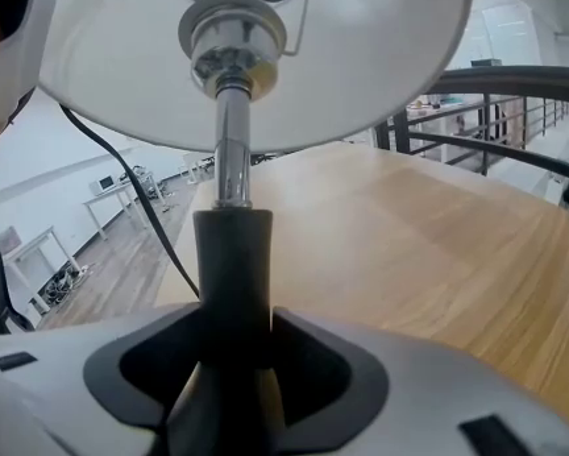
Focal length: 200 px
The range from the camera to pixel (81, 251) is 2152 millimeters.
The range from the camera to the metal rod located at (232, 148) is 78 millimeters.
Comparing how far pixel (372, 258) and pixel (228, 194) are from the camera, the nearer is pixel (228, 194).
Between pixel (84, 297) and pixel (370, 295), the lens is nearest to pixel (370, 295).
